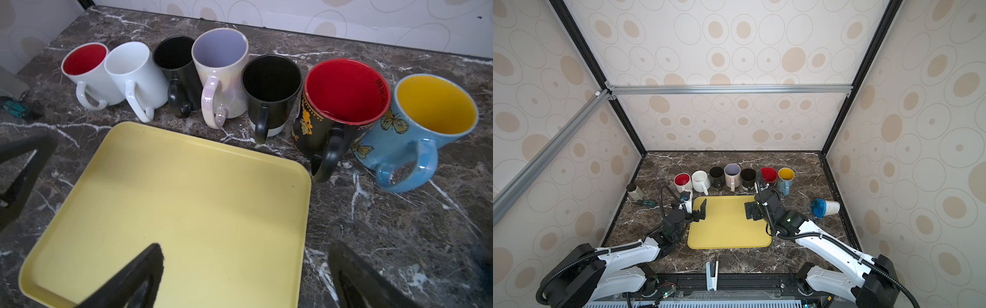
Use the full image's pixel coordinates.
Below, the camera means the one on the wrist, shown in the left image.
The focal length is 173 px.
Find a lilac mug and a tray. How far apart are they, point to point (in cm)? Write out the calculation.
Lilac mug: at (227, 88), depth: about 26.9 cm
Tray: at (186, 200), depth: about 28.2 cm
Gap across the image: about 17.9 cm
Depth gap = 28.2 - 26.9 = 1.3 cm
Total distance = sqrt(gap across the image^2 + depth gap^2) = sqrt(17.9^2 + 1.3^2) = 17.9 cm
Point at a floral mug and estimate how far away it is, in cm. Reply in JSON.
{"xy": [320, 127], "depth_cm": 22.3}
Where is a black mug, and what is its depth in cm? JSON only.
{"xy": [181, 69], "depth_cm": 27.6}
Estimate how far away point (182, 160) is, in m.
0.31
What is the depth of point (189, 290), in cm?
23.2
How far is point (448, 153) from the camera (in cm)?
29.1
